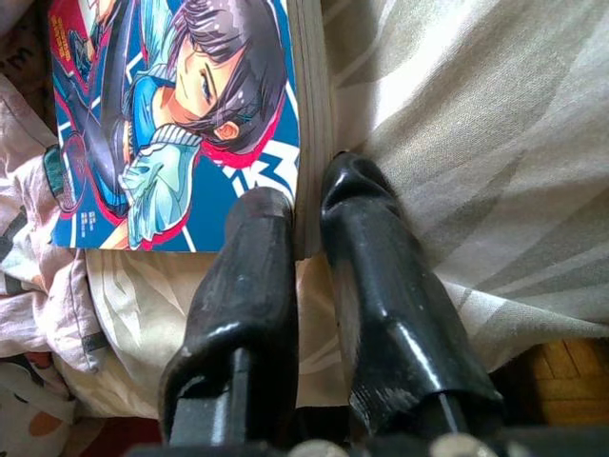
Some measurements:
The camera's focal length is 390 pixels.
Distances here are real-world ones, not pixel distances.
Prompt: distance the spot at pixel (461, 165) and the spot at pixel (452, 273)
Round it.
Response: Roughly 3 cm in a straight line.

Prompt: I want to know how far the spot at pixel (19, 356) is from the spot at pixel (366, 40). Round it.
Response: Approximately 30 cm.

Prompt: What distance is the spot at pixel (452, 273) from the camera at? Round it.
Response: Its depth is about 10 cm.

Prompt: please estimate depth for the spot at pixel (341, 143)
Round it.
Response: It's 10 cm away.

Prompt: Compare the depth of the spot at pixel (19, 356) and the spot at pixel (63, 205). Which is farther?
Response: I'd go with the spot at pixel (19, 356).

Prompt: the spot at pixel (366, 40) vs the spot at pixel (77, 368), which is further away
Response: Probably the spot at pixel (77, 368).

